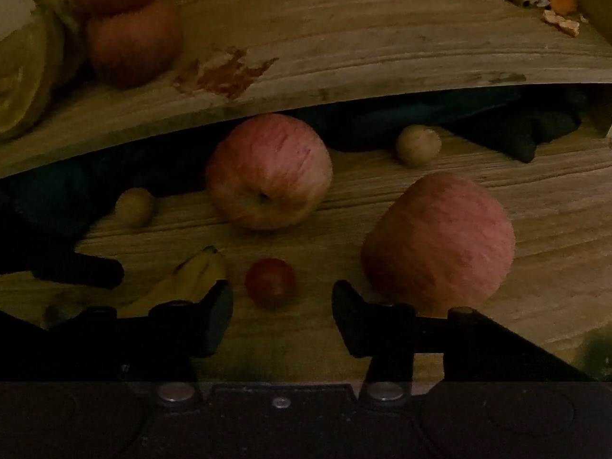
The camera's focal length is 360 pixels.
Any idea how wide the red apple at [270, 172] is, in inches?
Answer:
2.5 in
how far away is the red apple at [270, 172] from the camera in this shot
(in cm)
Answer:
16.6 cm
